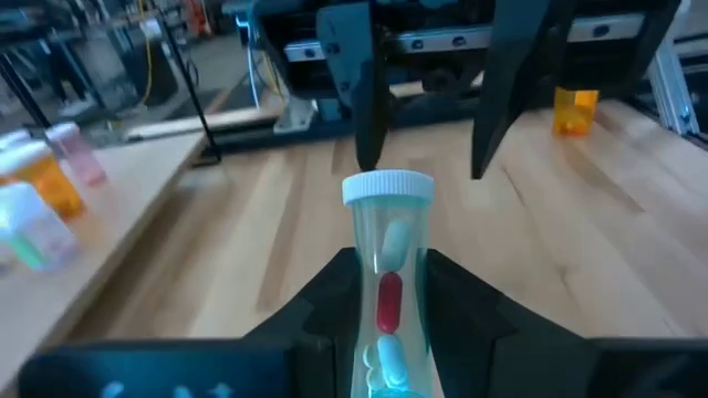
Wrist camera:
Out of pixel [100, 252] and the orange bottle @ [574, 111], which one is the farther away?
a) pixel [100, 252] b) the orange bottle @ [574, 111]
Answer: b
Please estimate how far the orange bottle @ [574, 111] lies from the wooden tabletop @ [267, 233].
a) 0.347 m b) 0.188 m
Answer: a
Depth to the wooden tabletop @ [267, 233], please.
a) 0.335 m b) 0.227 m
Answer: a
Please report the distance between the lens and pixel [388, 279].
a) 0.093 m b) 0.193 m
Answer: a
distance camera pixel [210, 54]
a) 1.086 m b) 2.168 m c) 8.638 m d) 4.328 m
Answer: d
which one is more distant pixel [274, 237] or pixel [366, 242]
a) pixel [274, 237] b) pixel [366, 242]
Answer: a
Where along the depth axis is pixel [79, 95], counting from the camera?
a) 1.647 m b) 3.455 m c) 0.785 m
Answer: b
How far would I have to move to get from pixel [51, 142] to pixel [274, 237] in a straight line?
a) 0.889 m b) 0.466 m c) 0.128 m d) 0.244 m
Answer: d
